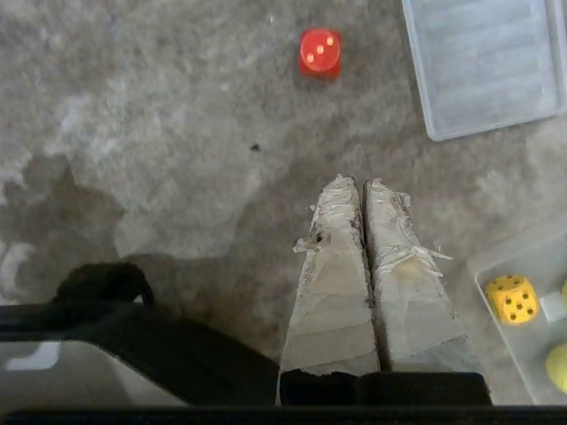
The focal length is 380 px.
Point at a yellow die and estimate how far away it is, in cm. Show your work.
Position in the image: (510, 293)
Opposite edges: (502, 276), (525, 322)
Size in pixels = √((525 - 502)² + (322 - 276)²) = 51 px
Real size ≈ 6.2 cm
Distance = focal length × real size / size in pixels = 380 × 6.2 / 51 = 46.2 cm
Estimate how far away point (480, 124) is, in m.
0.487
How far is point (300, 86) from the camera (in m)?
0.497
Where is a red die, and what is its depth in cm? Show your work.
Position in the image: (318, 43)
Opposite edges: (319, 76), (321, 28)
Size in pixels = √((321 - 319)² + (76 - 28)²) = 48 px
Real size ≈ 5.3 cm
Distance = focal length × real size / size in pixels = 380 × 5.3 / 48 = 42.0 cm
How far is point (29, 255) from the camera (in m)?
0.565
